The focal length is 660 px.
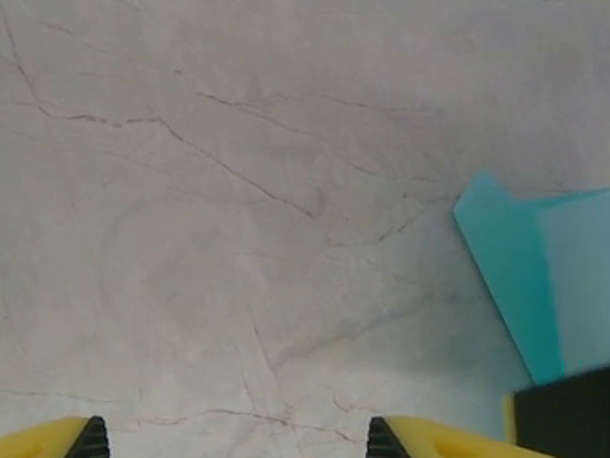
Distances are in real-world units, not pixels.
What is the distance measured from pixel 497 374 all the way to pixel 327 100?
0.12 meters

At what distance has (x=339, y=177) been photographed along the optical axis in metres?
0.23

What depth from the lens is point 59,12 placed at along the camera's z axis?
0.631 feet

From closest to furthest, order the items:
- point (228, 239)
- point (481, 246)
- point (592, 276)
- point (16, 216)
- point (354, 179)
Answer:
point (16, 216) → point (228, 239) → point (354, 179) → point (481, 246) → point (592, 276)

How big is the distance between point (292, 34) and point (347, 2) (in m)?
0.03

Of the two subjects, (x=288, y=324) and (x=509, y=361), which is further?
(x=509, y=361)

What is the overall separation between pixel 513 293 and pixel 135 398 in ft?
0.48

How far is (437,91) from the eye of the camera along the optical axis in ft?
0.83

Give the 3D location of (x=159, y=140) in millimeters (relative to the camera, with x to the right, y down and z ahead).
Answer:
(-46, -28, 203)

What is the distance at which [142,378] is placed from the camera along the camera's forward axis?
194 mm

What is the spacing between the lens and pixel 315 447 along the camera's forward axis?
21.7 centimetres

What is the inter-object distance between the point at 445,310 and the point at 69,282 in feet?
0.43

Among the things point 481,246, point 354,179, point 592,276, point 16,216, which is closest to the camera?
point 16,216

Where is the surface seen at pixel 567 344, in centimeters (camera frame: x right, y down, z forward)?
(10.0, 4.4, 26.8)

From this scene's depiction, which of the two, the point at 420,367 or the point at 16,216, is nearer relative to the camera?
the point at 16,216

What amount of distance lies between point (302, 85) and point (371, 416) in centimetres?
11.4

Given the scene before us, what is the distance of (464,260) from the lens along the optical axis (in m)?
0.25

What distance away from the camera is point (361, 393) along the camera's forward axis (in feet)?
0.74

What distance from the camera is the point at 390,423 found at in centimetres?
8.7

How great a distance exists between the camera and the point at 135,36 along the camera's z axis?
20.2 centimetres

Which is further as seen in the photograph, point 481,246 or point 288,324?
point 481,246

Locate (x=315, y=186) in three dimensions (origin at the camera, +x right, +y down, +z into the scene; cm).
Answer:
(0.3, -1.5, 22.6)

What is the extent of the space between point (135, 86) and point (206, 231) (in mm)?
50
